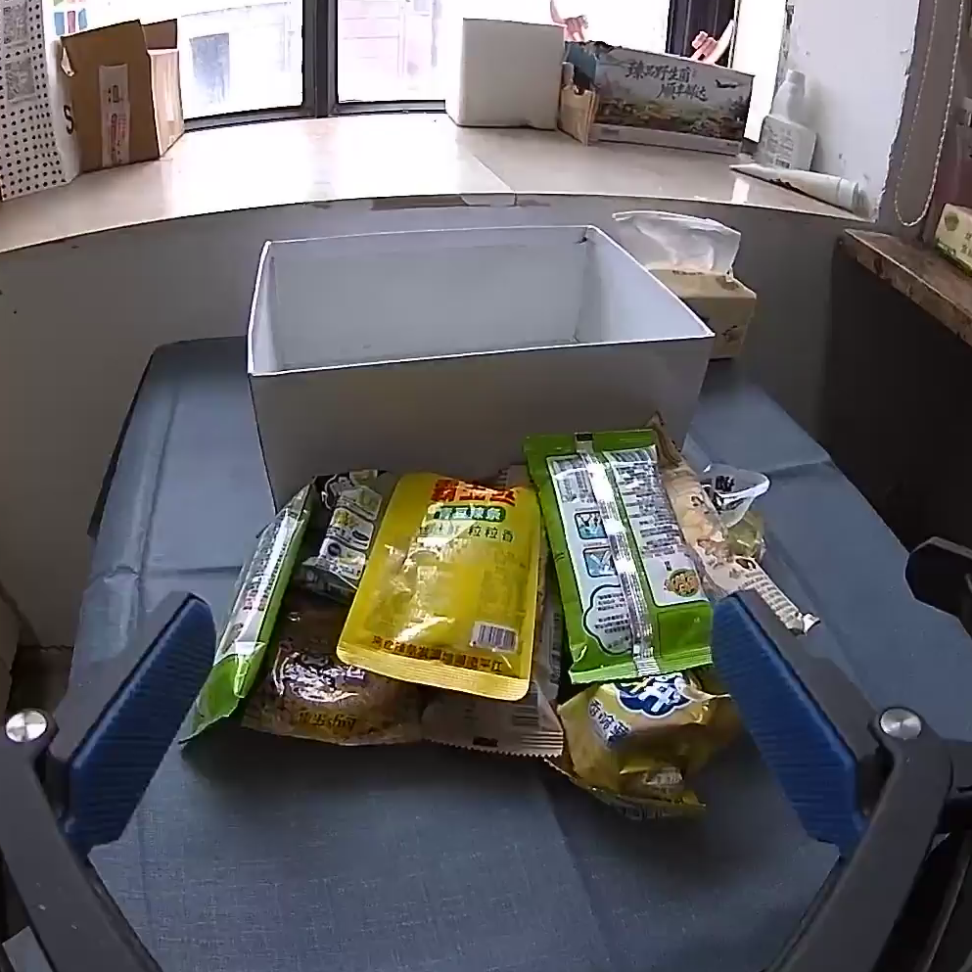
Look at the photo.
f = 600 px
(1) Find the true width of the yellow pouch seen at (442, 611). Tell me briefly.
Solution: Something like 8.7 cm.
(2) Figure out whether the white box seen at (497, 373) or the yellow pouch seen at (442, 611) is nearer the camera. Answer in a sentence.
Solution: The nearer one is the yellow pouch.
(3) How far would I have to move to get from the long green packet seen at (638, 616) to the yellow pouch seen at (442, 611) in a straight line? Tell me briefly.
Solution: approx 9.2 cm
